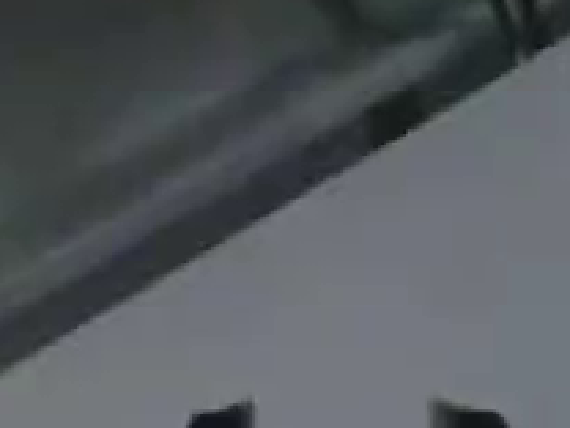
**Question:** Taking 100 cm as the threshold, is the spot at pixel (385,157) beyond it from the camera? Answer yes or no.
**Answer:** No

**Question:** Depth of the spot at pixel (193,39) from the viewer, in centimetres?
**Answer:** The spot at pixel (193,39) sits about 154 cm away.

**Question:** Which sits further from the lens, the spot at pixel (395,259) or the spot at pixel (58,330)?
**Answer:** The spot at pixel (58,330) is further away.

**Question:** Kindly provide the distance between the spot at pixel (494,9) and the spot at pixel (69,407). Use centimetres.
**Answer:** The distance is about 93 cm.

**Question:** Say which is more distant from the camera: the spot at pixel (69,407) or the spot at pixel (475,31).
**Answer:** The spot at pixel (475,31), I'd say.

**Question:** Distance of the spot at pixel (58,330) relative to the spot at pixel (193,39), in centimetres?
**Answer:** ~53 cm

